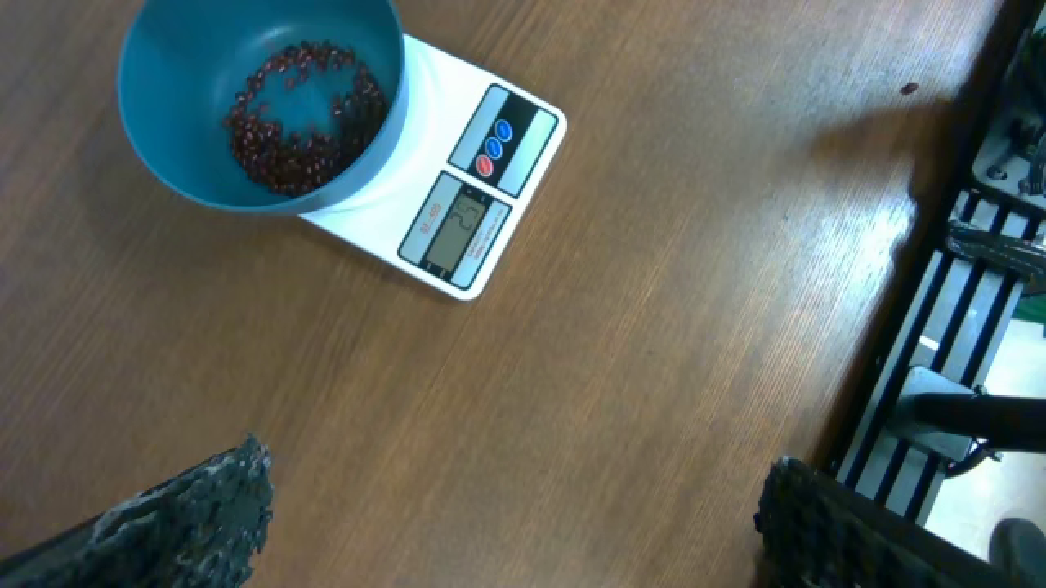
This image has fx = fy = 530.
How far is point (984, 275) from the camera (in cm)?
35.3
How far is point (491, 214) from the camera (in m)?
0.369
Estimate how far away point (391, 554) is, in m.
0.356
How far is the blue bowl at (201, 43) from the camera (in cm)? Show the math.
Real span ≈ 16.4 cm
Edges: (120, 106), (406, 106)
Apparent span = 406 − 120 = 286 px
Distance from the camera = focal length × real span ÷ apparent span = 530 × 16.4 ÷ 286 = 30.4 cm
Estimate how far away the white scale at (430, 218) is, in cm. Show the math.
Real span ≈ 15.1 cm
Edges: (388, 261), (488, 74)
Apparent span = √((488 − 388)² + (261 − 74)²) = 212 px
Distance from the camera = focal length × real span ÷ apparent span = 530 × 15.1 ÷ 212 = 37.8 cm
